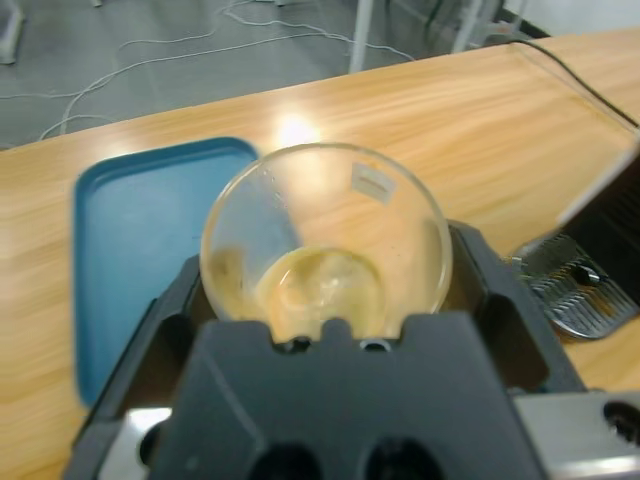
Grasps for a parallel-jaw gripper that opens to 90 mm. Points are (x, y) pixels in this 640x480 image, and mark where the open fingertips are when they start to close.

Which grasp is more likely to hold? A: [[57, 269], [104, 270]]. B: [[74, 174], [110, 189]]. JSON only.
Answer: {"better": "B", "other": "off_balance"}

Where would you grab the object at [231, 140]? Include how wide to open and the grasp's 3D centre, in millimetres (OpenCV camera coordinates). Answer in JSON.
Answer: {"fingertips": [[61, 200], [102, 215]], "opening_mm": 45, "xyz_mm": [-216, -45, 260]}

